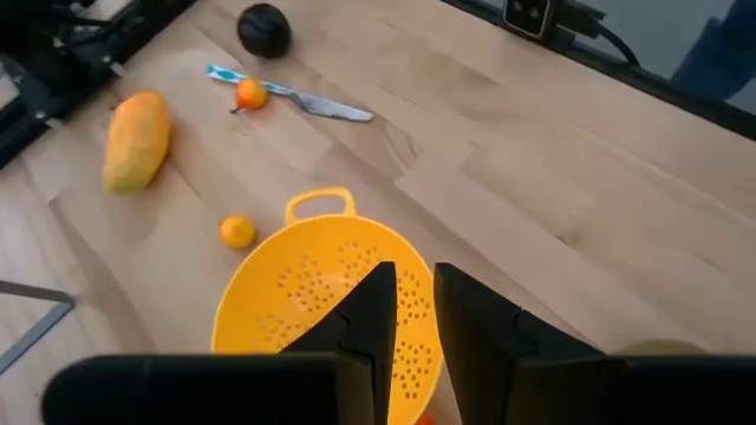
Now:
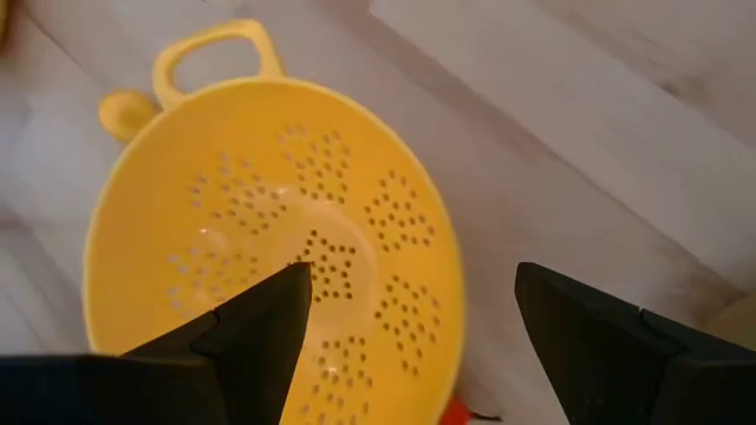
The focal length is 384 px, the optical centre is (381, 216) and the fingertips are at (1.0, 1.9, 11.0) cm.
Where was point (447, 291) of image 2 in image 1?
[435, 343]
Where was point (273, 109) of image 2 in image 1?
[344, 232]
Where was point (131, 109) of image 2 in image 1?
[239, 226]
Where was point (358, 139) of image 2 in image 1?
[388, 253]
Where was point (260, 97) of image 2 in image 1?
[339, 224]
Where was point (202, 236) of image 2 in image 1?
[278, 308]
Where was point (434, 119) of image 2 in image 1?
[428, 249]
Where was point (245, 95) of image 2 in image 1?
[332, 222]
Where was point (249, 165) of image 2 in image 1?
[318, 265]
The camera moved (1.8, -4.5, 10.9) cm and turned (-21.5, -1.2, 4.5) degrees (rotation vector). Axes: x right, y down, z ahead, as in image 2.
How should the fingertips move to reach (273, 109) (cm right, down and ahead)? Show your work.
Match in image 1: (344, 232)
Lens distortion: small
With the camera's turn undone = (344, 232) rotated by (21.5, 1.2, -4.5) degrees = (346, 86)
Parallax in x = 346 - 273 = 73 px
Pixels from centre = 346 - 381 = -35 px
Depth = (focal length × move right - pixels from centre × move ahead) / parallax = (384 × 1.8 - (-35) × 10.9) / 73 = (691.2 - (-381.5)) / 73 = 1072.7 / 73 = 14.7 cm
Right of the camera = (x - centre x) × depth / focal length = (273 - 381) × 14.7 / 384 = -4.1 cm
Down from the camera = (y - centre y) × depth / focal length = (109 - 216) × 14.7 / 384 = -4.1 cm
Offset = (right, down, depth) - fingertips = (-4.1, -4.1, 14.7) - (1.0, 1.9, 11.0) = (-5.1, -6.0, 3.7) cm
Would the fingertips close on that exact spot? no
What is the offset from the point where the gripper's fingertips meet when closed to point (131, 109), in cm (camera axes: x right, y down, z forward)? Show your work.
Match in image 1: (239, 226)
Lens distortion: small
With the camera's turn undone = (239, 226) rotated by (21.5, 1.2, -4.5) degrees = (236, 89)
Parallax in x = 236 - 131 = 105 px
Pixels from centre = 236 - 381 = -145 px
Depth = (focal length × move right - pixels from centre × move ahead) / parallax = (384 × 1.8 - (-145) × 10.9) / 105 = (691.2 - (-1580.5)) / 105 = 2271.7 / 105 = 21.6 cm
Right of the camera ≈ -14.2 cm
Down from the camera ≈ -6.1 cm
Offset = (right, down, depth) - fingertips = (-14.2, -6.1, 21.6) - (1.0, 1.9, 11.0) = (-15.2, -8.0, 10.6) cm
Would the fingertips close on that exact spot? no
